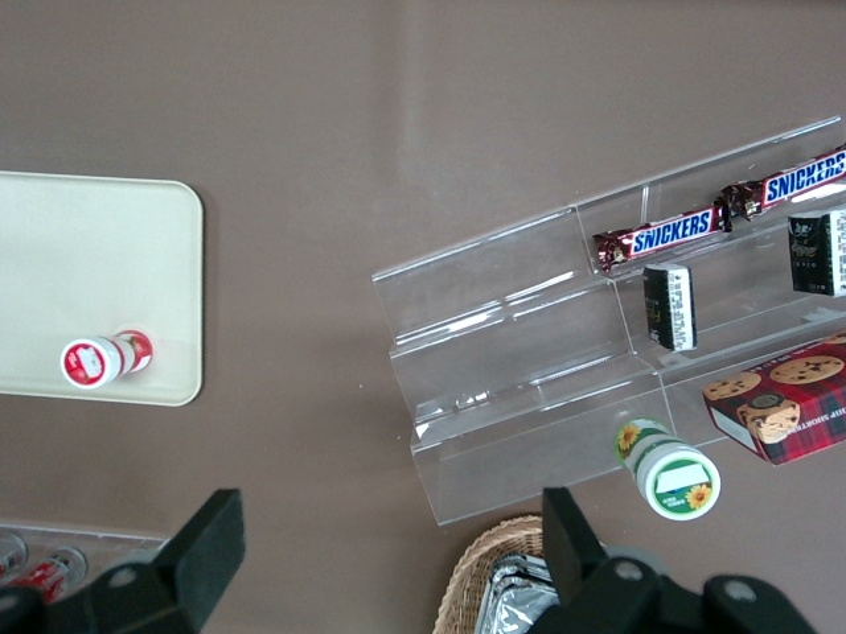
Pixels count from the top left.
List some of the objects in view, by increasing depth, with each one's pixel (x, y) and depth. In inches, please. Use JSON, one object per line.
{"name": "white green sunflower container", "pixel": [674, 477], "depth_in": 13.6}
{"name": "black white small box", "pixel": [668, 288], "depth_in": 17.6}
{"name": "chocolate bar", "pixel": [615, 246], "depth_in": 19.9}
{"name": "silver foil packet", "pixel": [520, 588], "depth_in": 21.7}
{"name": "clear plastic organizer", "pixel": [518, 361], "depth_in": 23.0}
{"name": "wicker basket", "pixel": [460, 604], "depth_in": 23.6}

